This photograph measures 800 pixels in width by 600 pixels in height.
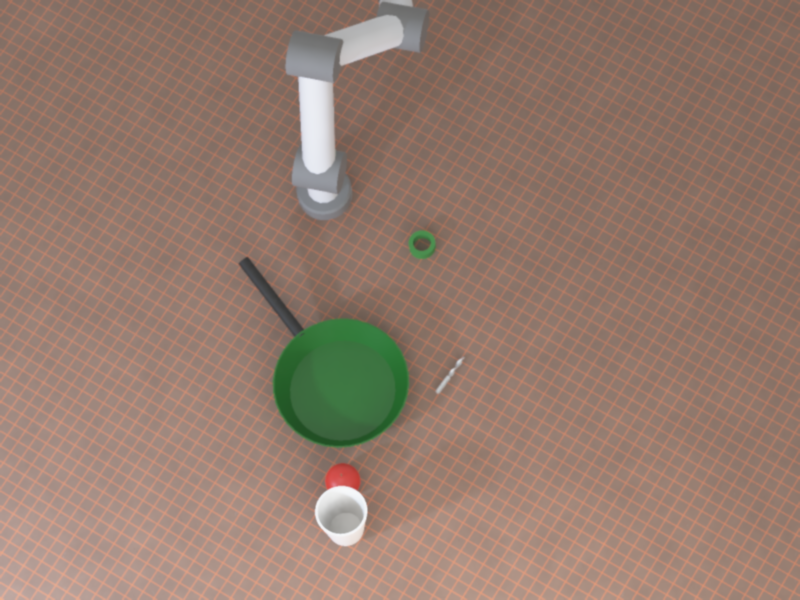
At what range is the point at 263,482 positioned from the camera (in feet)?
16.876

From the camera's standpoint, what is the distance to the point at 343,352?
17.117 feet

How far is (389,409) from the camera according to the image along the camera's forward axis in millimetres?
5174

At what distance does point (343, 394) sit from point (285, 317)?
17.0cm

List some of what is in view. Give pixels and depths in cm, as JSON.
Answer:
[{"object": "cup", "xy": [342, 515], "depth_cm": 510.9}]

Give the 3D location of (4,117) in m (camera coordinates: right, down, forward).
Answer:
(-0.728, -0.336, 5.427)

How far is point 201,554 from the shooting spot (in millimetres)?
5104

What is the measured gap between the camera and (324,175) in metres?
5.182

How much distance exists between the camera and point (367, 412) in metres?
5.174

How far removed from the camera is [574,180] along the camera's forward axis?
5313 mm

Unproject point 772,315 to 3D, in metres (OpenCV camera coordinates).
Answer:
(0.657, 0.027, 5.197)

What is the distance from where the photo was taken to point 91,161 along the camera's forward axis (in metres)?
5.385

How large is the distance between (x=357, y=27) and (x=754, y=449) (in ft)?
3.286

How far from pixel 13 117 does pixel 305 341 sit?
716 mm

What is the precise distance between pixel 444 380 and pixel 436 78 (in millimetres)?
590
